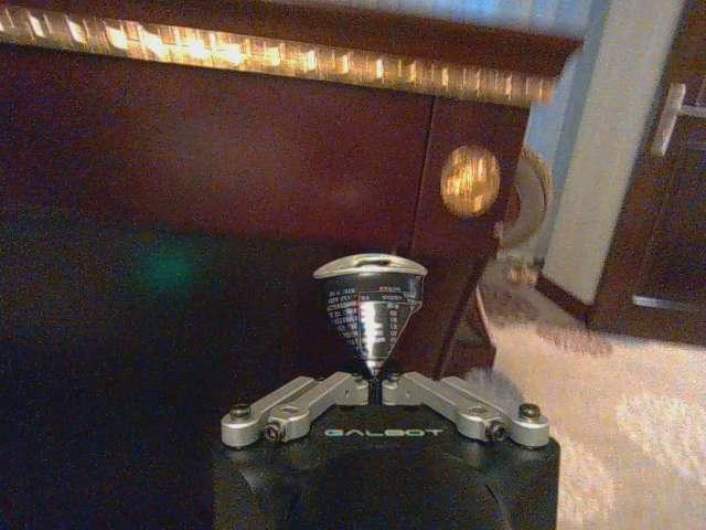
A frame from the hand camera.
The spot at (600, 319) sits 187cm from the camera.
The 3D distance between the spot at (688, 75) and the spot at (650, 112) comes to 16cm.
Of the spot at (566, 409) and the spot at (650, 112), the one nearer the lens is the spot at (566, 409).
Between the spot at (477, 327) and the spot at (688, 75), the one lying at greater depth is the spot at (688, 75).
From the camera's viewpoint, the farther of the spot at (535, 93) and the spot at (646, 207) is the spot at (646, 207).
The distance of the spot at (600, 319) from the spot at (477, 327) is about 96cm.
